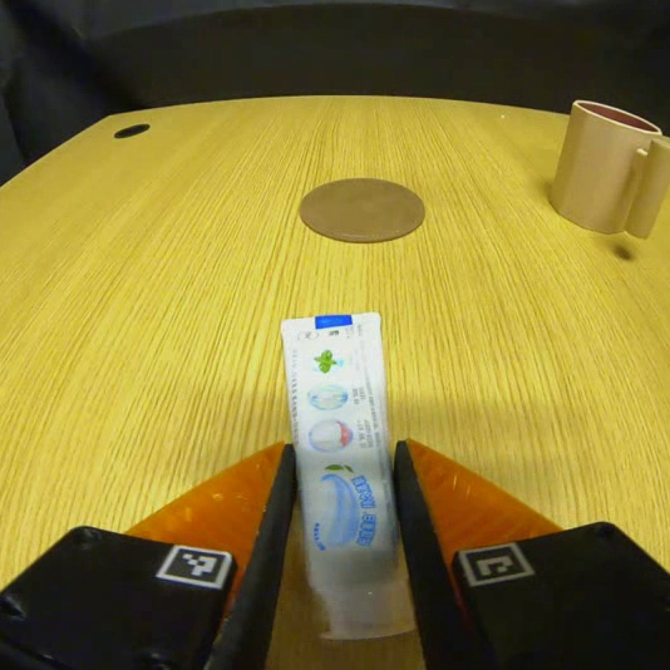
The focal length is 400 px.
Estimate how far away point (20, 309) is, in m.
0.221
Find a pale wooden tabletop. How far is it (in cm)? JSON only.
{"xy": [77, 330], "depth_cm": 21.0}
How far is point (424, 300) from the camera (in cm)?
23.5
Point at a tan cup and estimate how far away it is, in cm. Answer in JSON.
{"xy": [610, 167], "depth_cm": 24.2}
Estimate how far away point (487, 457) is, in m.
0.155
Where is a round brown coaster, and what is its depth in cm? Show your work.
Pixel: (361, 210)
Edge pixels: (299, 210), (424, 210)
Size in pixels = 424 - 299 = 125 px
True size ≈ 10.0 cm
Distance from the camera = focal length × true size / size in pixels = 400 × 10.0 / 125 = 32.0 cm
